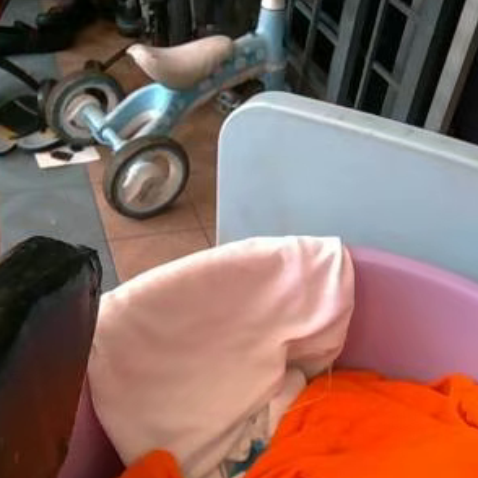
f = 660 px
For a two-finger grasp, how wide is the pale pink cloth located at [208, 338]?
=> About 165 mm.
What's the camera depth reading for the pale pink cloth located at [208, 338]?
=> About 388 mm.
